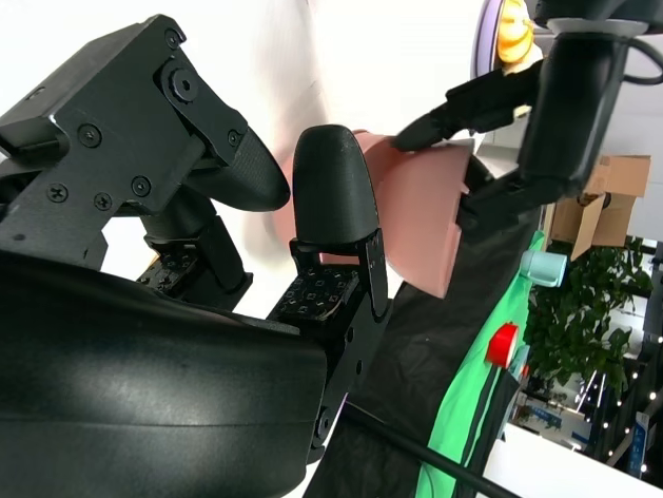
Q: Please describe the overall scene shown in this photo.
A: Black robotic fingers are in the foreground, and another dark robotic gripper is at the upper right, with a pink object between them above a white surface. Beyond them are black and green materials, a red item, and a light blue-green container. Open cardboard boxes and a leafy green plant are visible in the background on the right.
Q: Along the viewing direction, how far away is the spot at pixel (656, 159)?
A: Relative to the camera, the spot at pixel (656, 159) sits at a depth of 5.9ft.
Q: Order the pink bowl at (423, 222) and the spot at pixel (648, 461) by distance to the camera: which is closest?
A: Of the spot at pixel (648, 461) and the pink bowl at (423, 222), the one nearer the lens is the pink bowl at (423, 222).
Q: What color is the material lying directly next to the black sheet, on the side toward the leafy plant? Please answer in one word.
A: Green
